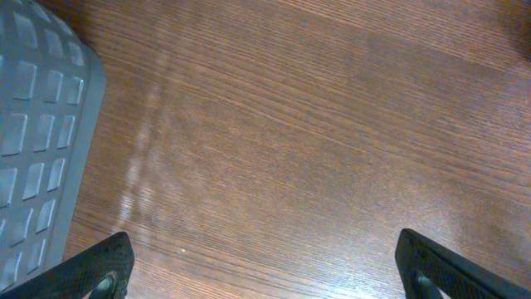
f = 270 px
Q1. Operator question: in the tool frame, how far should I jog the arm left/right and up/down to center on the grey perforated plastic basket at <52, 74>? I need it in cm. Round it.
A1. Left 15 cm and up 4 cm.

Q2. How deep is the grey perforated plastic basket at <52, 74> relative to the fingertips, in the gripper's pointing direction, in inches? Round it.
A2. 5 in.

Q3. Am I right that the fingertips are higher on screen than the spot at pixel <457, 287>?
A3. Yes.

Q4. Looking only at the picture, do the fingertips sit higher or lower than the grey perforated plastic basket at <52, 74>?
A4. Lower.

